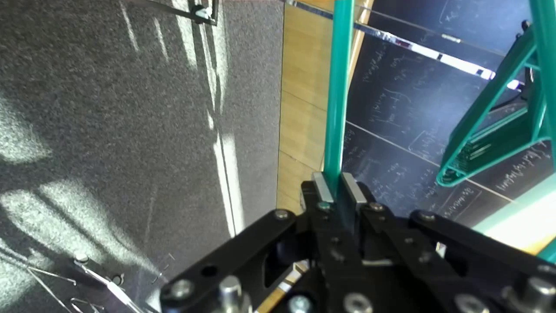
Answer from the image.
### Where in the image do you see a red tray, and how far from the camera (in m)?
This photo doesn't show any red tray.

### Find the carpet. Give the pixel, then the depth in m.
(x=109, y=87), 1.41 m

